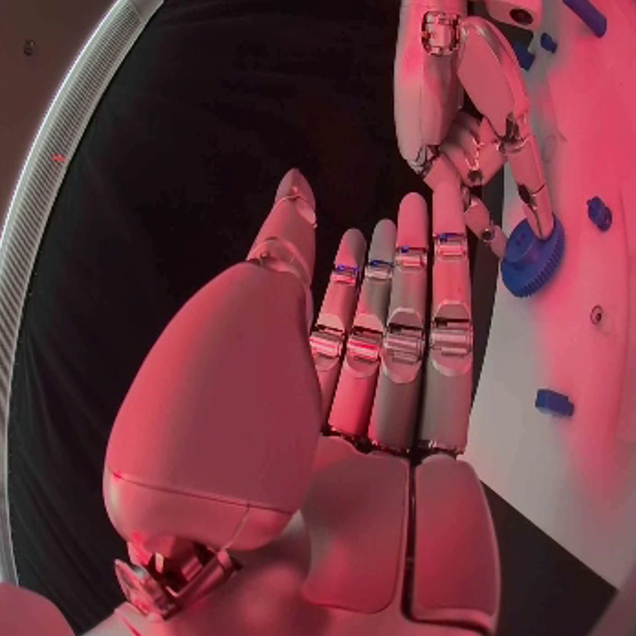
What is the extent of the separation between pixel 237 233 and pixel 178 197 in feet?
0.759

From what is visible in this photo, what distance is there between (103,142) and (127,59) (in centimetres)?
46.4

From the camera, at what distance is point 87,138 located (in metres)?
0.702

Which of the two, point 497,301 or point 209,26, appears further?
point 209,26

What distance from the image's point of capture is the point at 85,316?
62.2cm

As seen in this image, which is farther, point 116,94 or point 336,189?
point 116,94

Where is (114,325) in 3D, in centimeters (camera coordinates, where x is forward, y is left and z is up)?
(60.8, 62.2, -3.3)

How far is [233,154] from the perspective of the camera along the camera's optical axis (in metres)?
0.608

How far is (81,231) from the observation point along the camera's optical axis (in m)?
0.653

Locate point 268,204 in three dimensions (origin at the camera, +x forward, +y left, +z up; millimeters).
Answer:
(597, 122, 230)

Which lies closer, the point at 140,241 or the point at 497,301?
the point at 497,301

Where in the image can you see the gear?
(532, 259)

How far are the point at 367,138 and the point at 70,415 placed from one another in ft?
4.024

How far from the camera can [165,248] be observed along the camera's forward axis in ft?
1.996

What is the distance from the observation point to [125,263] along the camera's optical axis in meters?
0.620

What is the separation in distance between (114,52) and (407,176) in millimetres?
1489

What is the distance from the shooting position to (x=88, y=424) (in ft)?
1.938

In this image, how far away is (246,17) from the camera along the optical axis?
0.659m
